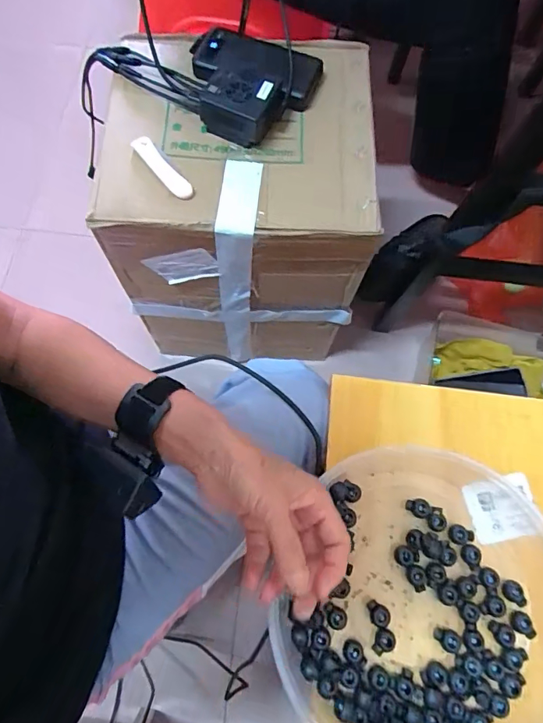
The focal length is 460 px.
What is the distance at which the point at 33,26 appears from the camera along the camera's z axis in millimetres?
1403

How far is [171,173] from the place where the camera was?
1.676ft

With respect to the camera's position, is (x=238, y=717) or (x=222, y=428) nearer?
(x=222, y=428)

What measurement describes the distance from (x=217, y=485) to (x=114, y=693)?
2.275ft

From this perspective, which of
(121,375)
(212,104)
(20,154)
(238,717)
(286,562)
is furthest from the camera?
(20,154)

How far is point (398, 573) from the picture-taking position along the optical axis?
399mm

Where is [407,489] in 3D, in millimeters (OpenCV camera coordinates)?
(119, 112, 422)

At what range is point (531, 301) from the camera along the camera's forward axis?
38.49 inches

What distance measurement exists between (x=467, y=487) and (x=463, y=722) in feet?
0.55

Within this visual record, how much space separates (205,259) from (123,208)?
0.379ft

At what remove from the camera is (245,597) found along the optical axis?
854 millimetres

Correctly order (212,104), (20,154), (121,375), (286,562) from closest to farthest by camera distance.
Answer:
(286,562)
(121,375)
(212,104)
(20,154)

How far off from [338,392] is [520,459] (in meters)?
0.18

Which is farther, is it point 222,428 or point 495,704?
point 495,704

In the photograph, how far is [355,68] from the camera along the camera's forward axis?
585 mm

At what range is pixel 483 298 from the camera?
1010mm

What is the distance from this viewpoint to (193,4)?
2.206 ft

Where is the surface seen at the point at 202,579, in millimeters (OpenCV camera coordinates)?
(-63, 195, 430)

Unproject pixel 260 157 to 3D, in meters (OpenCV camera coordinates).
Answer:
(-0.014, -0.243, 0.538)

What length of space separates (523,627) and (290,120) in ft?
1.83

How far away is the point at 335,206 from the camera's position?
51.8 centimetres

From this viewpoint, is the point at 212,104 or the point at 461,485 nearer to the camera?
the point at 461,485

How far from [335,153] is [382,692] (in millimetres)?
525
